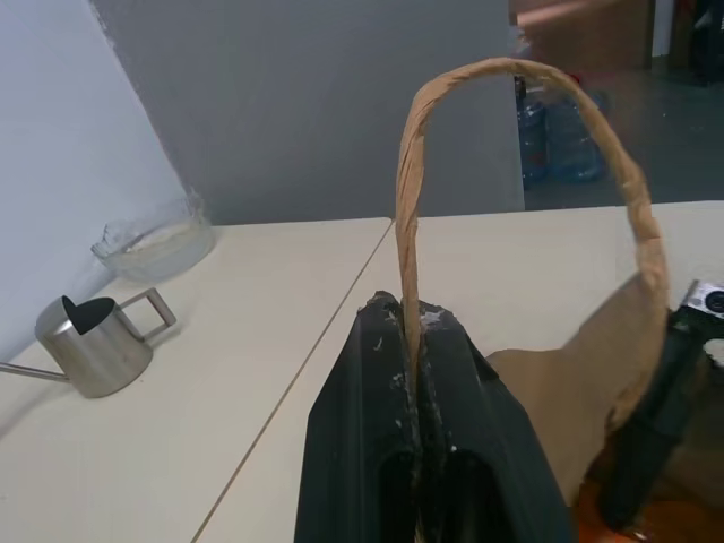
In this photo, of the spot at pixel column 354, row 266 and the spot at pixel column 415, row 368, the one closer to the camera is the spot at pixel column 415, row 368.
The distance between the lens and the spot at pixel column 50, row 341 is 39 centimetres.
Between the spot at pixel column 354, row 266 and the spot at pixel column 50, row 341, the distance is 30 centimetres.
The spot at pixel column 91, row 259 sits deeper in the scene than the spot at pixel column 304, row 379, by 27 centimetres.
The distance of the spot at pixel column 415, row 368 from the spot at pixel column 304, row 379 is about 31 centimetres.
